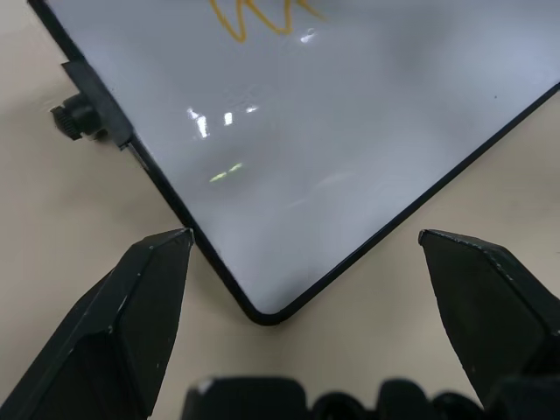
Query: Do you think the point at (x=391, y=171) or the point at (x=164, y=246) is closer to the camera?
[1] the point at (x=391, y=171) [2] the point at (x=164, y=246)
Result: 2
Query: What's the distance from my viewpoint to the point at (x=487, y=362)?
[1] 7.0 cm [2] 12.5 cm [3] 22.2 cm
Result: 1
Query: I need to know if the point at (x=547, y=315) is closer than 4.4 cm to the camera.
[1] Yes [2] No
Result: 2
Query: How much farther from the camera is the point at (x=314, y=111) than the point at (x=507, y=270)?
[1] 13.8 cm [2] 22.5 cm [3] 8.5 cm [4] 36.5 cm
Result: 3
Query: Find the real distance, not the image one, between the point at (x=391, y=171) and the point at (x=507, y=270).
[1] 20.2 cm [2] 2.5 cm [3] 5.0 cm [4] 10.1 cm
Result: 4
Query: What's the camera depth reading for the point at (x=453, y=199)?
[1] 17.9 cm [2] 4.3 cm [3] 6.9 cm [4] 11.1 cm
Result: 1
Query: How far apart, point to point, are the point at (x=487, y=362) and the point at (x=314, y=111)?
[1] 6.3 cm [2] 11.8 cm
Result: 2
